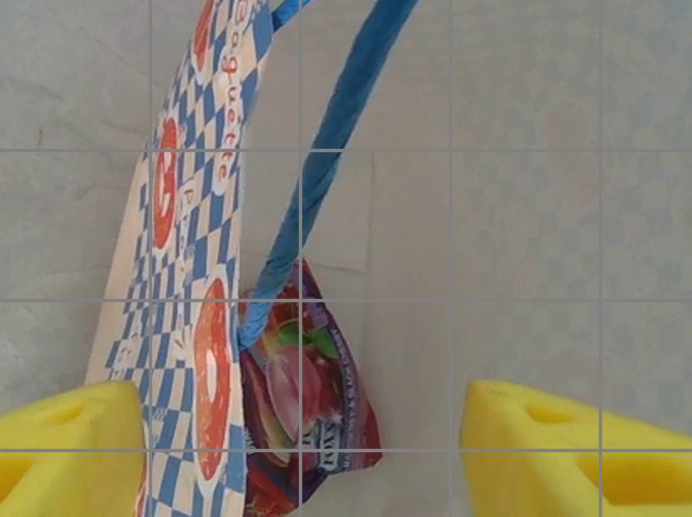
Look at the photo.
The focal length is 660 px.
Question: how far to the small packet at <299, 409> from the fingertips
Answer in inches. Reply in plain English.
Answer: 11.3 inches in a straight line.

